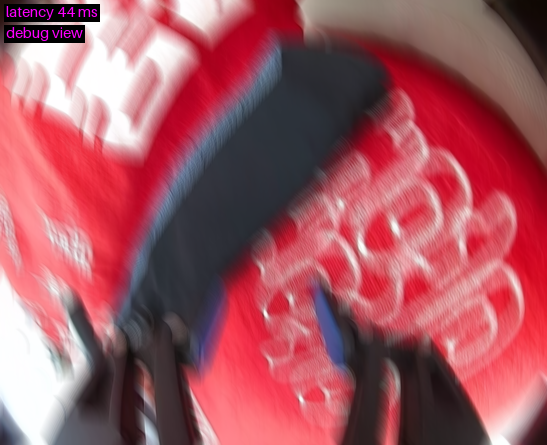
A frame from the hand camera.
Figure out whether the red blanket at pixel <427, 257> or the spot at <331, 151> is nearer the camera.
the red blanket at pixel <427, 257>
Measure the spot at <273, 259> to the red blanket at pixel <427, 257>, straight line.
4.2 inches
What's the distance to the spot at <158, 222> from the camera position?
10.6 inches
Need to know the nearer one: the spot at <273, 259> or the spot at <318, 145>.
the spot at <318, 145>
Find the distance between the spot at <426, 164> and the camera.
3.8 inches
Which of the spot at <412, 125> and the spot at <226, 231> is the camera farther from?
the spot at <226, 231>
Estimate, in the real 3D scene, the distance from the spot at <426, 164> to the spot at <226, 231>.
6.5 inches
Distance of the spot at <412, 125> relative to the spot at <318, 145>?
2.7 inches
